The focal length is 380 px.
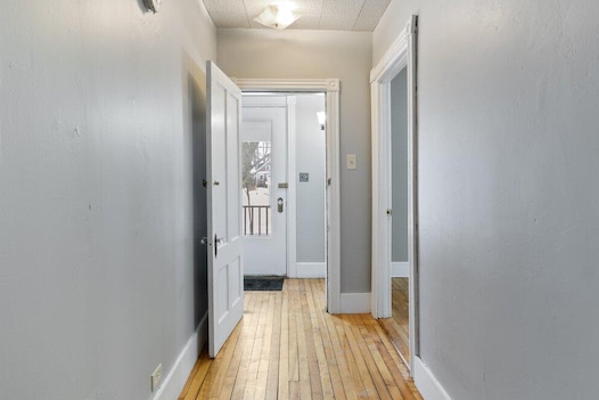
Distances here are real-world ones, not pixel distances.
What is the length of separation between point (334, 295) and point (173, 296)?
64.7 inches

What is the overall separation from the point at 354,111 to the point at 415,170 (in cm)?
128

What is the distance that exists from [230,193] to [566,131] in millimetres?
2269

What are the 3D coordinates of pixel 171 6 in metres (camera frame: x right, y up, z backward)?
(-0.69, 1.04, -1.99)

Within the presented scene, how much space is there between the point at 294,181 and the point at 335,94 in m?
1.50

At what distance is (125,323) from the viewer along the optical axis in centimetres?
145

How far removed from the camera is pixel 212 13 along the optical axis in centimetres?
288

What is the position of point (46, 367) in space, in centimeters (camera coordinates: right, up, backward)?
(-64, -42, -97)

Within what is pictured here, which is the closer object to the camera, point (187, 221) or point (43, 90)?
point (43, 90)

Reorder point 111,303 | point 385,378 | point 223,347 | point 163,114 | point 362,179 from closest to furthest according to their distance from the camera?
1. point 111,303
2. point 163,114
3. point 385,378
4. point 223,347
5. point 362,179

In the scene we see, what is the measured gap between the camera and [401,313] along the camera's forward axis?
11.0 ft

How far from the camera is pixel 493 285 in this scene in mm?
1327

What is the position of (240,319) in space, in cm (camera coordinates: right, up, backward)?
(-49, -100, -321)

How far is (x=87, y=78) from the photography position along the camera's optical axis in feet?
3.75

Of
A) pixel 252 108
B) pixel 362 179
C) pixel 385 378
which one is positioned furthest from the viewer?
pixel 252 108

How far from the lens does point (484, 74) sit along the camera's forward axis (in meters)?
1.37

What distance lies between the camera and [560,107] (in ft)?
3.19

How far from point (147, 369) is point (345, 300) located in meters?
2.00

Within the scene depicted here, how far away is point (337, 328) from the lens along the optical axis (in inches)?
119

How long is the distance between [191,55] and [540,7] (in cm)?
199

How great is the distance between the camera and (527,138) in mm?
1114

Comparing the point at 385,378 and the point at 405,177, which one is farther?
the point at 405,177

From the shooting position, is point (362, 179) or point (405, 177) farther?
point (405, 177)
